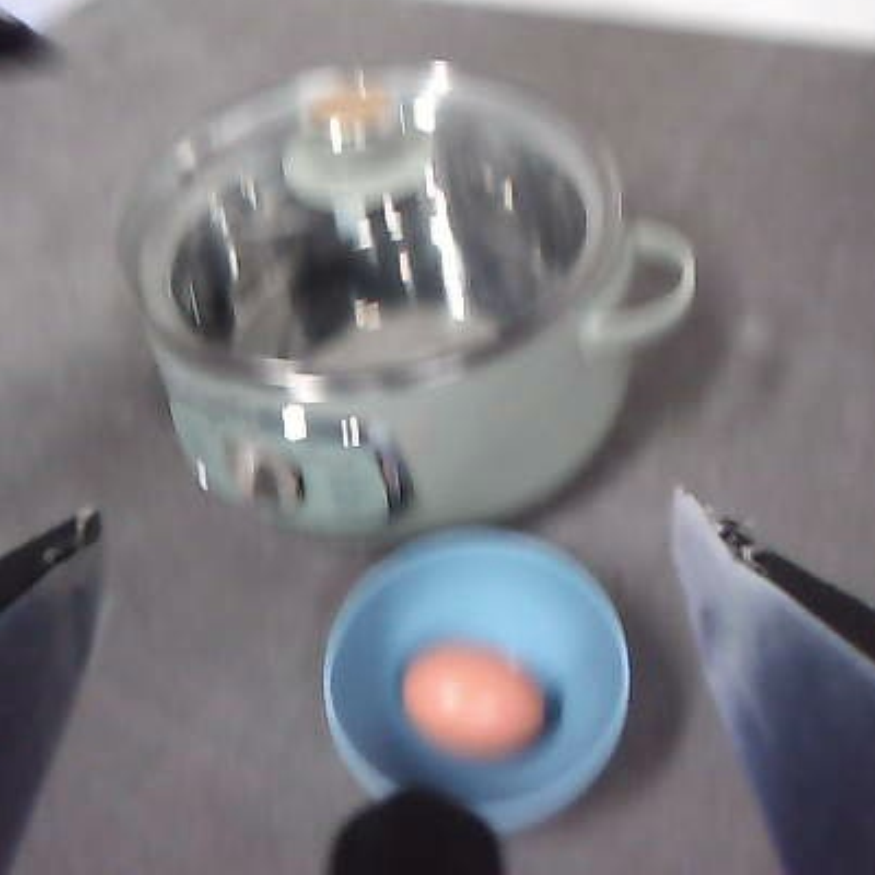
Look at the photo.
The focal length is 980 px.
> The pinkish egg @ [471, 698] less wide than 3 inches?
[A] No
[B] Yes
B
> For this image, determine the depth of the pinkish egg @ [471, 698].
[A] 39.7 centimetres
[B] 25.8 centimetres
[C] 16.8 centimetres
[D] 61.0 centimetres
A
